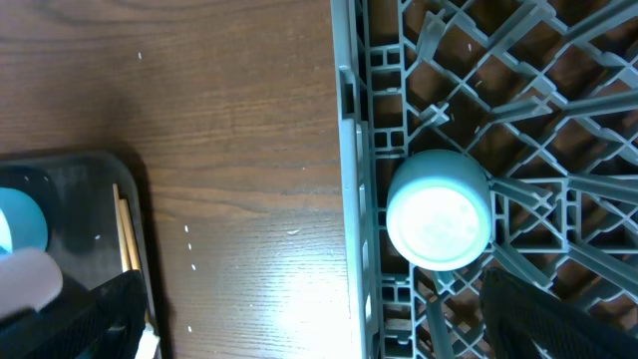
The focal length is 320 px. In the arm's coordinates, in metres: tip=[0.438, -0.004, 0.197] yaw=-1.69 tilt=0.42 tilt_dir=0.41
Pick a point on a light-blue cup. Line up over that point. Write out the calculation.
Light-blue cup: at (23, 222)
Going straight down, the gripper lands at: (354, 224)
Offset right in the picture ≈ -0.363 m
Offset up in the picture ≈ -0.033 m
Picture right, in the arm's axes = (cos(yaw), sin(yaw)) = (cos(-1.69), sin(-1.69)) = (-0.119, -0.993)
Picture up, in the arm's axes = (-sin(yaw), cos(yaw)) = (0.993, -0.119)
Move = offset right · picture right + offset up · picture up = -0.363 · (-0.119, -0.993) + (-0.033) · (0.993, -0.119) = (0.010, 0.364) m
New position = tip + move = (0.438, -0.004) + (0.010, 0.364) = (0.448, 0.360) m
Length of the move = √(0.010² + 0.364²) = 0.364 m
Already lined up (within 0.02 m)? 0.364 ≥ 0.02, so no
